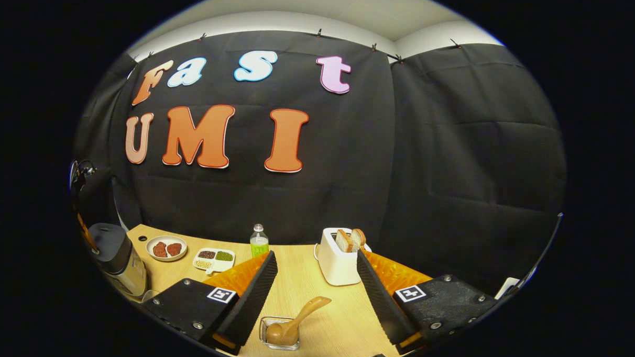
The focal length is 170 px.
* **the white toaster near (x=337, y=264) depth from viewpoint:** 404 mm.
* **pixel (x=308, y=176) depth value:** 727 mm.
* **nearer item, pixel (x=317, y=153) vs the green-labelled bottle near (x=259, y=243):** The green-labelled bottle near (x=259, y=243).
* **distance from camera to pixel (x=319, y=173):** 737 mm.
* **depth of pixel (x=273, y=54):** 594 mm.
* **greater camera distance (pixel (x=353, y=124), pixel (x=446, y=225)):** Pixel (x=353, y=124).
